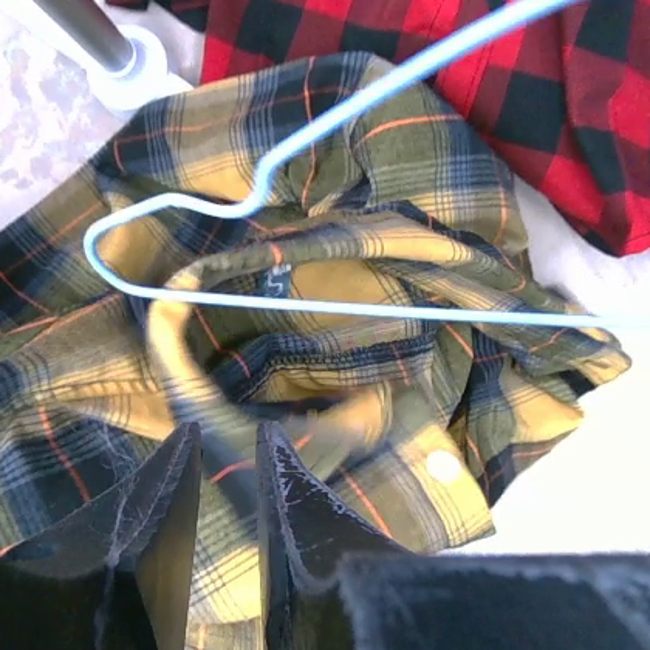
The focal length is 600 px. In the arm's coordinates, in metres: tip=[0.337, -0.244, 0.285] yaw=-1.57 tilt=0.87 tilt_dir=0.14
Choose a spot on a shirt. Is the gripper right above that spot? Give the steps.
Shirt: pixel (17, 389)
Where the gripper would land: (285, 397)
Error right in the picture ≈ -0.091 m
Error up in the picture ≈ 0.006 m
Picture right, in the arm's axes = (cos(yaw), sin(yaw)) = (cos(-1.57), sin(-1.57)) = (0.001, -1.000)
Picture up, in the arm's axes = (-sin(yaw), cos(yaw)) = (1.000, 0.001)
Move = error right · picture right + error up · picture up = -0.091 · (0.001, -1.000) + 0.006 · (1.000, 0.001) = (0.006, 0.091) m
New position = tip + move = (0.337, -0.244) + (0.006, 0.091) = (0.343, -0.153) m
Length of the move = √(0.006² + 0.091²) = 0.091 m
Lined up (within 0.02 m)? 0.091 ≥ 0.02, so no
